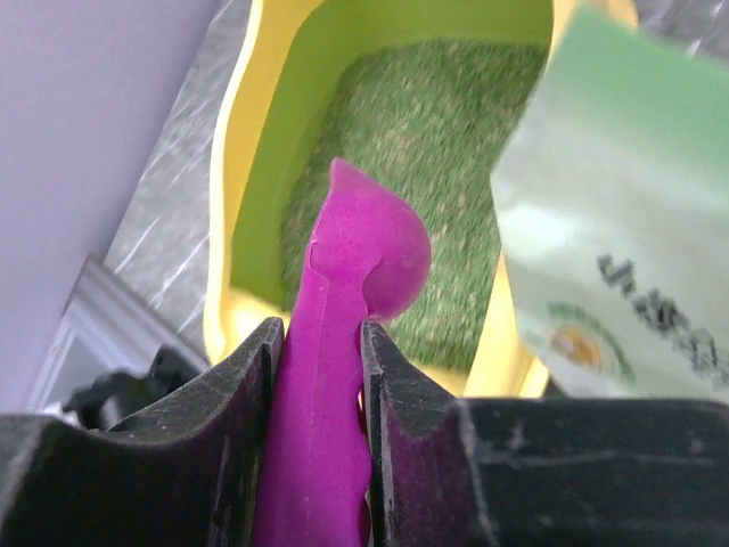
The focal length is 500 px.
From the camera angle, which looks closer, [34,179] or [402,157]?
[402,157]

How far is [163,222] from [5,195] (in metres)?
0.17

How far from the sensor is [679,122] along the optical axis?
0.363 feet

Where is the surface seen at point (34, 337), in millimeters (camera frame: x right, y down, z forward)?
(-438, 85, 633)

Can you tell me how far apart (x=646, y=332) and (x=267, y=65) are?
336 millimetres

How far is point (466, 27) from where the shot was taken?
1.349ft

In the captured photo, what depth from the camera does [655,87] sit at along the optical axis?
0.353 feet

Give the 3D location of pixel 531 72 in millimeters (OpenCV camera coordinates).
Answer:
(131, -158, 392)

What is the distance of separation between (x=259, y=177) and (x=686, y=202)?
36.1 centimetres

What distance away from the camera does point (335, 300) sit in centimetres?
15.3

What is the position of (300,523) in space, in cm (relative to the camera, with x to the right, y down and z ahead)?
(-1.2, 4.6, 9.1)

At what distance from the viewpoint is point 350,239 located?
6.95 inches

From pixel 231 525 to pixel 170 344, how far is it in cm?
51.2

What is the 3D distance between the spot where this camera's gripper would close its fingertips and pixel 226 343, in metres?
0.26

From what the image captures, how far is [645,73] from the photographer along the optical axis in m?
0.11

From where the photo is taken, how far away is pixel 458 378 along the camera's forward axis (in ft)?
1.19

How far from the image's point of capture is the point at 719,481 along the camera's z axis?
0.03m

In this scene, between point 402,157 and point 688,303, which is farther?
point 402,157

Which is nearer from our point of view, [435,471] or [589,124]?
[435,471]

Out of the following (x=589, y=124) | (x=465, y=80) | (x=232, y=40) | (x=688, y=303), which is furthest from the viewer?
(x=232, y=40)

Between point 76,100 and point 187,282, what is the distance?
0.24 m

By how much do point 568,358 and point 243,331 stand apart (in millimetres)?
252

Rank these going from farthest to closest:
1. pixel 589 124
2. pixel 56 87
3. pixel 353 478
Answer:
pixel 56 87 → pixel 589 124 → pixel 353 478

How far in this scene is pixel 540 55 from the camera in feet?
1.29

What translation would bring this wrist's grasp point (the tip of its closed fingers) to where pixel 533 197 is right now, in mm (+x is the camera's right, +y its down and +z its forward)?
(72, -45, 30)

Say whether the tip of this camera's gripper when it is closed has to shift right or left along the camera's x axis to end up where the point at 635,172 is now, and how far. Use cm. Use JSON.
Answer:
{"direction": "right", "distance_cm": 8.3}

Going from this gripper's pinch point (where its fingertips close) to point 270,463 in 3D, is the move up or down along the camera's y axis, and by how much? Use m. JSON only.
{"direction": "down", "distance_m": 0.023}
